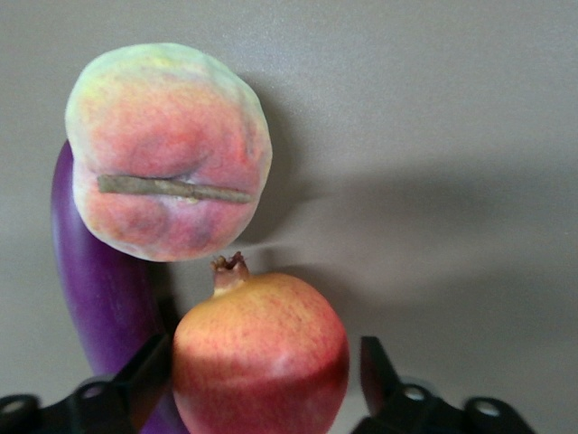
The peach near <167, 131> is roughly 65 mm across.
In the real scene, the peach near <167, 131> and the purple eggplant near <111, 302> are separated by 95 mm, point to point.
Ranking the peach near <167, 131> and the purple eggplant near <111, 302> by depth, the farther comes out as the purple eggplant.
